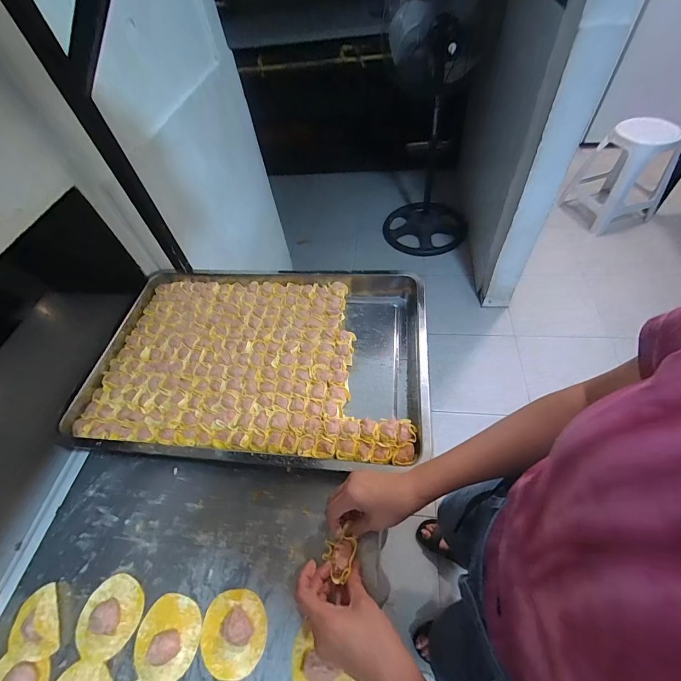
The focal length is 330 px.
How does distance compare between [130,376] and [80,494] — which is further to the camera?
[130,376]

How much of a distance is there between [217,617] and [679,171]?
2.358 meters

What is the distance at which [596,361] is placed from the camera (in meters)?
1.404

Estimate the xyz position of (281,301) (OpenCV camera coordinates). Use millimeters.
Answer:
(-117, -77, 664)

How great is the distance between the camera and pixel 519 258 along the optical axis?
53.99 inches

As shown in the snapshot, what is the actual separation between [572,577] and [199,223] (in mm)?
1020

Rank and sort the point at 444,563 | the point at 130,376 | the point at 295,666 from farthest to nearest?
the point at 444,563
the point at 130,376
the point at 295,666

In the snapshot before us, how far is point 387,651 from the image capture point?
315 millimetres

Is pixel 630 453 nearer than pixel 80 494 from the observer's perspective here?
Yes

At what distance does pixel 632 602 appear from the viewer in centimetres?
15.0

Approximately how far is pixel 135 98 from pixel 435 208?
169.9 cm

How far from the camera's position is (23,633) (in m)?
0.402

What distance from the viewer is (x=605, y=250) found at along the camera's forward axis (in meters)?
1.709

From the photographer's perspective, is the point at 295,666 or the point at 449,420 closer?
the point at 295,666

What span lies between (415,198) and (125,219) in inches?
80.93

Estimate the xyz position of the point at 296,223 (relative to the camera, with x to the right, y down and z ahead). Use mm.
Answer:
(-252, -673, 1933)

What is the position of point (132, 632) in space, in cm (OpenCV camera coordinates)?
(-25.4, 35.7, 40.9)

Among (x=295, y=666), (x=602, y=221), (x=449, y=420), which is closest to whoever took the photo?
(x=295, y=666)

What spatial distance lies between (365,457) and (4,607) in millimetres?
510

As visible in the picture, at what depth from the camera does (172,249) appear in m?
0.694

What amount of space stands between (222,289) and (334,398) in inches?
13.87

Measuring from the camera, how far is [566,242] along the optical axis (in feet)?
5.524

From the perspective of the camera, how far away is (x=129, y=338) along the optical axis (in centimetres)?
64.2
